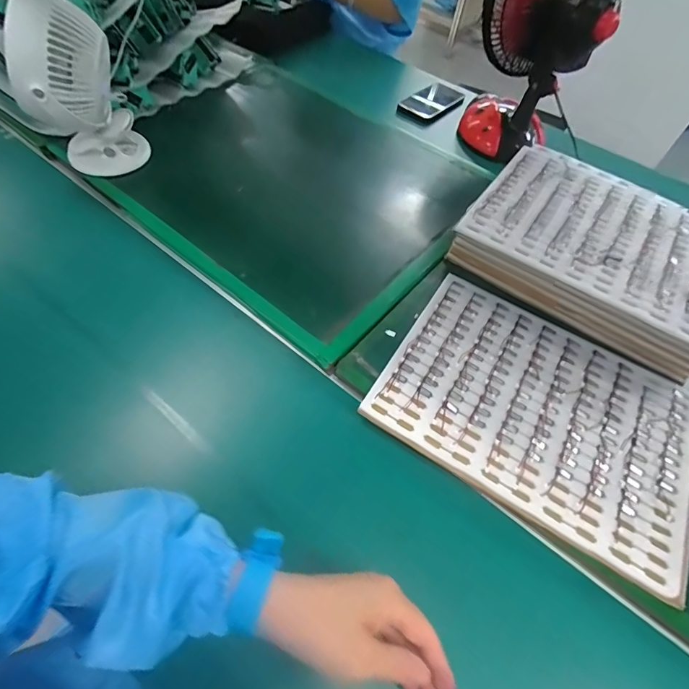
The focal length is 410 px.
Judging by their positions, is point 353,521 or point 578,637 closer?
point 578,637

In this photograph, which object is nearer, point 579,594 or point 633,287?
point 633,287

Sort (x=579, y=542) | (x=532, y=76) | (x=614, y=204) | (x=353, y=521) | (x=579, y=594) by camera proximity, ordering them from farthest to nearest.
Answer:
(x=353, y=521), (x=532, y=76), (x=579, y=594), (x=614, y=204), (x=579, y=542)

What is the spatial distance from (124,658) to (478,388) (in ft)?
1.231

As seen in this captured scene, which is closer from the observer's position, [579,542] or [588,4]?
[579,542]

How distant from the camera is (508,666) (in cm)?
60.4

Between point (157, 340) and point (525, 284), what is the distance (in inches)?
44.98

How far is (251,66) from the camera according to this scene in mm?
771

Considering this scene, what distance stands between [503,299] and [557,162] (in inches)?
9.01

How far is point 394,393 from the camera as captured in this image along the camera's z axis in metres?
0.433

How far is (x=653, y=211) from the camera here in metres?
0.535

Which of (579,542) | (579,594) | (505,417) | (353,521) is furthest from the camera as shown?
(353,521)

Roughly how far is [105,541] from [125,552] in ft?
0.048

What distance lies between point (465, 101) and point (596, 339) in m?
0.570

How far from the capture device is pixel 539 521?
1.254ft

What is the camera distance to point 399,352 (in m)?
0.461

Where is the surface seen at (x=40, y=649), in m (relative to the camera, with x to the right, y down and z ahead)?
(-0.270, 0.271, 0.356)

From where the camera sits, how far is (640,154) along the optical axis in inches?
45.24

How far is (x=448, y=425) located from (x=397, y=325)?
0.455ft

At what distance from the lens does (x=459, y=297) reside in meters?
0.516

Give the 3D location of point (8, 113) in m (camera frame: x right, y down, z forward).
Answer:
(-0.471, -0.324, 0.557)

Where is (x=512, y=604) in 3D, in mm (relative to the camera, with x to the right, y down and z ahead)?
(262, 405, 641)

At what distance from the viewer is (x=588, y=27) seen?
1.840 feet
